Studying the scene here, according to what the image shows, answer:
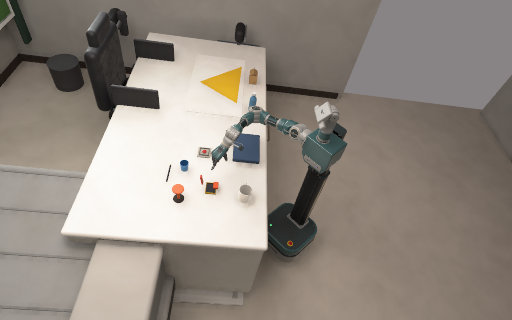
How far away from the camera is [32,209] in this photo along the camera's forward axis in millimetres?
2123

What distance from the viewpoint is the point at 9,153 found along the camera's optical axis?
3.196m

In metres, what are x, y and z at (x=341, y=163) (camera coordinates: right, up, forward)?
(0.949, -0.039, 3.717)

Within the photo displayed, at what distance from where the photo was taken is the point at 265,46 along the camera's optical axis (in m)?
3.936

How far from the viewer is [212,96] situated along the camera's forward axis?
2.904m

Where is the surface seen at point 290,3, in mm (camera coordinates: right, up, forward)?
(366, 1662, 3555)

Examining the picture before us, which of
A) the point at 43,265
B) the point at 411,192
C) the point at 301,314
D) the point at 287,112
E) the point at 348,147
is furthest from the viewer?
the point at 287,112

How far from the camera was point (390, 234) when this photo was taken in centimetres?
319.5

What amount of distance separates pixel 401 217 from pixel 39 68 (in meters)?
4.467

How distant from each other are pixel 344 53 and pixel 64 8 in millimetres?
3173

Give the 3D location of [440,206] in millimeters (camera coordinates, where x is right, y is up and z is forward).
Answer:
(1934, -487, 3509)

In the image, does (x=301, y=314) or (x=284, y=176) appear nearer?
(x=301, y=314)

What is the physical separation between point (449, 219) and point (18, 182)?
3.778m

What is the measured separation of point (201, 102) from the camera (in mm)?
2833

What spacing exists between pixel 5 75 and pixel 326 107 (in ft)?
12.696

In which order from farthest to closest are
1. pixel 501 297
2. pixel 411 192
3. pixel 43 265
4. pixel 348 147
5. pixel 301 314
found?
1. pixel 348 147
2. pixel 411 192
3. pixel 501 297
4. pixel 301 314
5. pixel 43 265

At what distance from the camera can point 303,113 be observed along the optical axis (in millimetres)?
4191

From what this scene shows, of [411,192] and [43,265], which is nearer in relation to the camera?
[43,265]

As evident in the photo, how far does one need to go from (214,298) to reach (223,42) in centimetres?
248.4

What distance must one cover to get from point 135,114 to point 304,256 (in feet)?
6.060

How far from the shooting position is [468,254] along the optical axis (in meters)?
3.169

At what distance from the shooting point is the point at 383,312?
2697 mm

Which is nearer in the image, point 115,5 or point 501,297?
point 501,297
